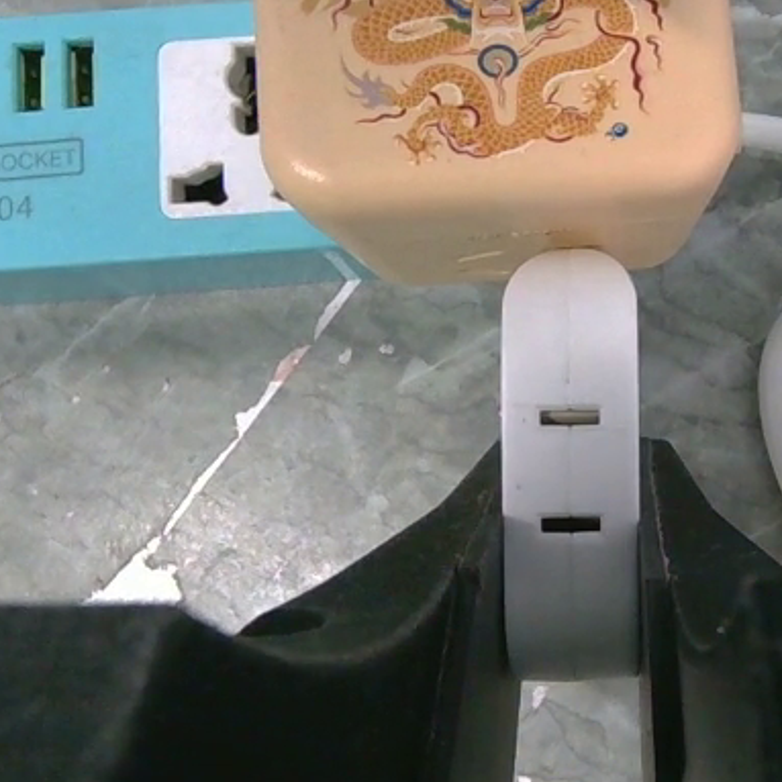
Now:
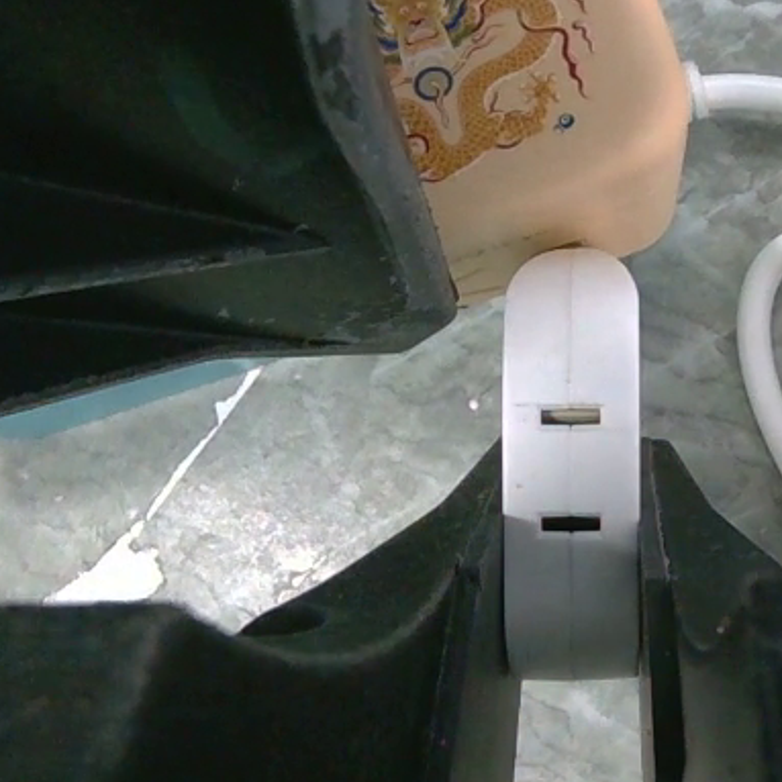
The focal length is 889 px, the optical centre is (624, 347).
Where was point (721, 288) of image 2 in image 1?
[751, 297]
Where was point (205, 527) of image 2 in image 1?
[226, 542]
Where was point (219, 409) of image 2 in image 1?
[240, 420]
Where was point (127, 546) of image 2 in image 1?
[143, 562]
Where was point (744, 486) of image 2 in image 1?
[777, 494]
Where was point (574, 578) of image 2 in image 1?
moved
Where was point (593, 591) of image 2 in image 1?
moved
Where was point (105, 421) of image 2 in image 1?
[119, 434]
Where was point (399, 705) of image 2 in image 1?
on the gripper
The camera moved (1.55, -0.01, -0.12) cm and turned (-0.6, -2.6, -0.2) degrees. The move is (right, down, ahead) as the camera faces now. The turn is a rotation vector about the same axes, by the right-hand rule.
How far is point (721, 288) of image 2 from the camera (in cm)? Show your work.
Match in image 1: (751, 297)
Lens distortion: small
Corrected for the turn = (751, 297) rotated by (0.6, 2.6, 0.2) degrees = (793, 288)
Shift in x = 793 − 721 = 72 px
Pixels from centre = 793 − 624 = 169 px
Depth = (focal length × move right − pixels from centre × move ahead) ÷ shift = (889 × 1.55 − 169 × (-0.12)) ÷ 72 = (1377.95 − (-20.28)) ÷ 72 = 1398.23 ÷ 72 = 19.4 cm
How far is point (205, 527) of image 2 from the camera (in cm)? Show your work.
Match in image 1: (226, 542)
Lens distortion: small
Corrected for the turn = (226, 542) rotated by (0.6, 2.6, 0.2) degrees = (274, 527)
Shift in x = 274 − 205 = 69 px
Pixels from centre = 274 − 624 = -350 px
Depth = (focal length × move right − pixels from centre × move ahead) ÷ shift = (889 × 1.55 − (-350) × (-0.12)) ÷ 69 = (1377.95 − 42) ÷ 69 = 1335.95 ÷ 69 = 19.4 cm
